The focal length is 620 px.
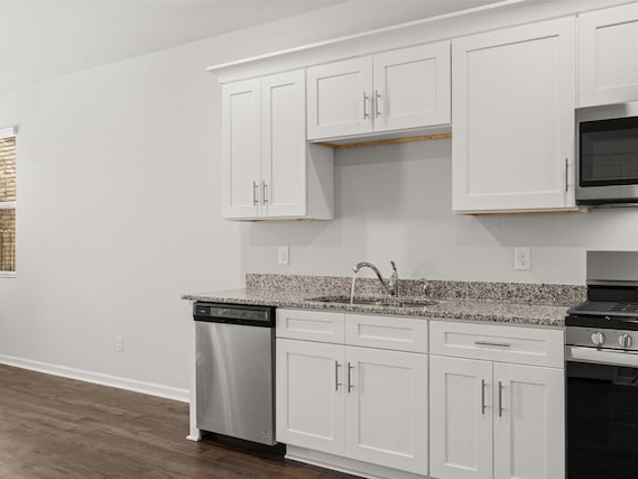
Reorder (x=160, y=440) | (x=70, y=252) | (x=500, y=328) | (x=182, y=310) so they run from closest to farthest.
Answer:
(x=500, y=328) < (x=160, y=440) < (x=182, y=310) < (x=70, y=252)

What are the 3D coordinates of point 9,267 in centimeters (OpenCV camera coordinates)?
(-307, 28, 620)

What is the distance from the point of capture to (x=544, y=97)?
2.79 m

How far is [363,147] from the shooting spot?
12.1ft

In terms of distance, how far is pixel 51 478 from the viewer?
10.3 ft

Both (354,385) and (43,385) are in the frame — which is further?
(43,385)

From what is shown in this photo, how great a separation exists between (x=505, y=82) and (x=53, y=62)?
12.6 feet

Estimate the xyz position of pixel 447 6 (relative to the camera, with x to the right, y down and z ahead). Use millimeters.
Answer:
(734, -1327, 3522)

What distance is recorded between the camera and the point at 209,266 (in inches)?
176

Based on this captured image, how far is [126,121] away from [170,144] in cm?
56

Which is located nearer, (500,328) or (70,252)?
(500,328)

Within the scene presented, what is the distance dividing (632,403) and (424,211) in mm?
1534

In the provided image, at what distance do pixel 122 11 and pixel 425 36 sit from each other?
2.06 meters

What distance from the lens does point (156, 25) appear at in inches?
167

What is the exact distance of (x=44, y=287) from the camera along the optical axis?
5.66 metres

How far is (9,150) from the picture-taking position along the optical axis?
6.12 metres

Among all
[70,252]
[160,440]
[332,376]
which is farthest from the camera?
[70,252]

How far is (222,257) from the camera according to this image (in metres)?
4.40

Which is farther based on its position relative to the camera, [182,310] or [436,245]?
[182,310]

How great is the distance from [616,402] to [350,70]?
207cm

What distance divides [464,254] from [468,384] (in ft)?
2.81

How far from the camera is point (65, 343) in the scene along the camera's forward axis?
5.46 metres

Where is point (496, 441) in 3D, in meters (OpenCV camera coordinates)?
(0.76, 0.87, 2.67)
